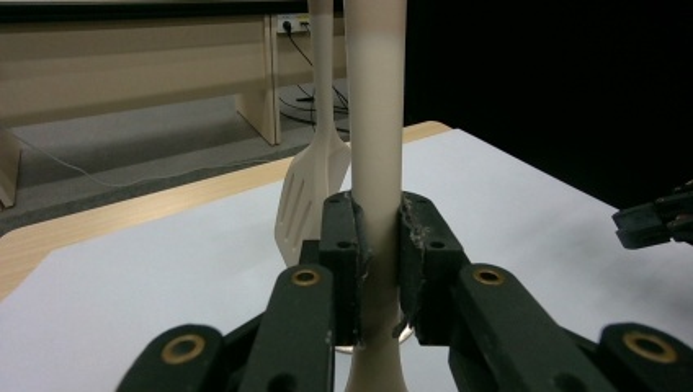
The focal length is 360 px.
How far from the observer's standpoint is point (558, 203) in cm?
55.8

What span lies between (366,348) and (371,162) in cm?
6.0

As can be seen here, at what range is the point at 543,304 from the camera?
0.396 meters

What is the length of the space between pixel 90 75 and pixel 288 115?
1081 mm

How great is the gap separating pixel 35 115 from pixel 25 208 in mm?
379

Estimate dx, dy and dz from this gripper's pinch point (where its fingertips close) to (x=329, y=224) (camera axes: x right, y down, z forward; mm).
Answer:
(-14, 0, -25)

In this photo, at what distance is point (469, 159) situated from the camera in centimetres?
64.8

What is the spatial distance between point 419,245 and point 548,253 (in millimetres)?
461

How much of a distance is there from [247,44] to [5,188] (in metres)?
1.122

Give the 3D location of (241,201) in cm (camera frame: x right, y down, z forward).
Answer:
(-15.1, 0.8, 50.6)

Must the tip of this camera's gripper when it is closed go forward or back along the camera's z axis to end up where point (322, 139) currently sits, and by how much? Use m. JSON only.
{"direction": "forward", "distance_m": 0.139}

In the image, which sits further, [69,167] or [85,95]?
[69,167]

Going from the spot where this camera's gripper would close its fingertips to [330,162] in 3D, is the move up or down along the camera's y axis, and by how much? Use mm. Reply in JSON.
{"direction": "up", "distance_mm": 32}

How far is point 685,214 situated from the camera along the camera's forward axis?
1.198 ft

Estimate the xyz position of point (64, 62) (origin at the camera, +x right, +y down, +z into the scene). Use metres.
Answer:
(-1.010, -0.479, 1.260)

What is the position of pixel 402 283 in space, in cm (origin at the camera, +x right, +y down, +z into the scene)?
(1.5, 2.3, 9.3)

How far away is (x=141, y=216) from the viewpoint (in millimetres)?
489

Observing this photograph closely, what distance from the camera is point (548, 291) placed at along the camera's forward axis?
411 mm

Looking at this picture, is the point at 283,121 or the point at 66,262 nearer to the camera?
the point at 66,262

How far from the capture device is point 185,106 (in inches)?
88.32

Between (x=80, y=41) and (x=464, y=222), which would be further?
(x=80, y=41)

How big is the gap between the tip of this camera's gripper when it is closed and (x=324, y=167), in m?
0.143

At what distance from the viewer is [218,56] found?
1520 mm

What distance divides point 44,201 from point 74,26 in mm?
702

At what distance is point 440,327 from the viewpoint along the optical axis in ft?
0.270

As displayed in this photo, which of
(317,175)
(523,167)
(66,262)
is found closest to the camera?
(317,175)

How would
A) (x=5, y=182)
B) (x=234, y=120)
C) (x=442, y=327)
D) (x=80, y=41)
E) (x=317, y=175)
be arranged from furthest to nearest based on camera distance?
(x=234, y=120)
(x=5, y=182)
(x=80, y=41)
(x=317, y=175)
(x=442, y=327)
